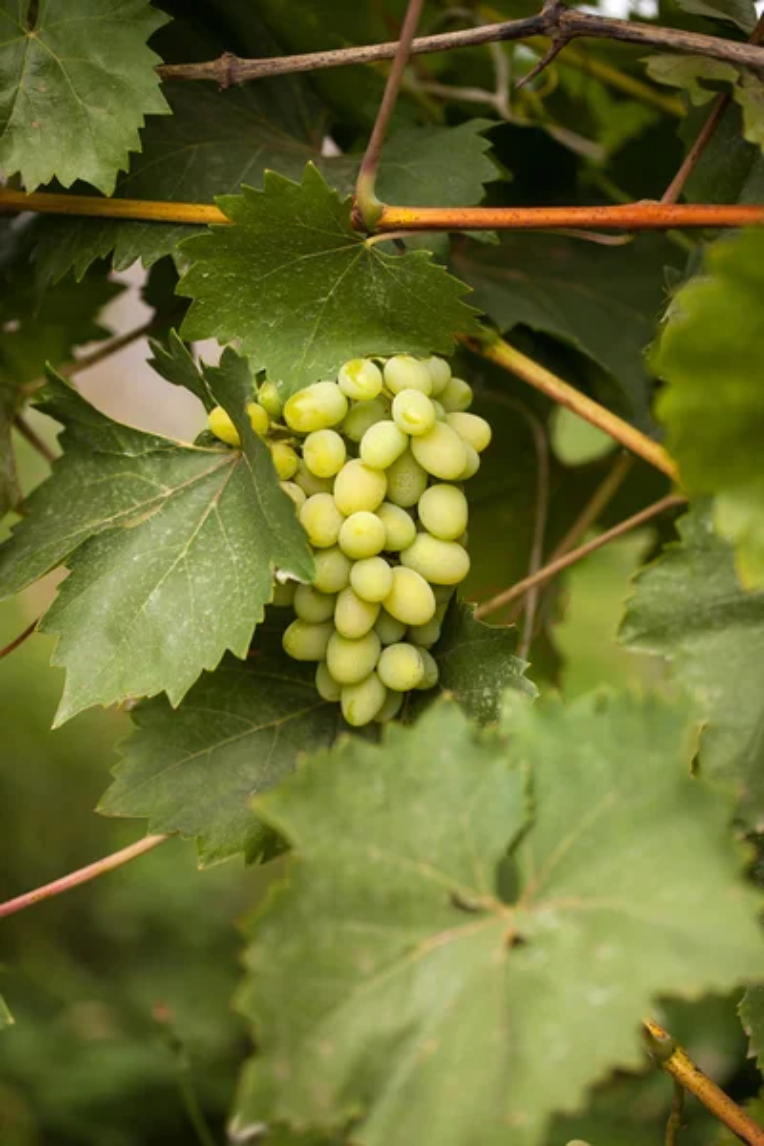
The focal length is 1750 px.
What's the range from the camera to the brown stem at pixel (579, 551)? I'd say 690 millimetres.
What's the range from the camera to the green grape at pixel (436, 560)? I'd say 622 millimetres.
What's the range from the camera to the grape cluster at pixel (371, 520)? I'd say 612 millimetres.
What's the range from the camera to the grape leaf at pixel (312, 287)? I'd say 632 millimetres.
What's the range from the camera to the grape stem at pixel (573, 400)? I'd say 671 millimetres.
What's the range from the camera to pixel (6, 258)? I'd say 754 millimetres.
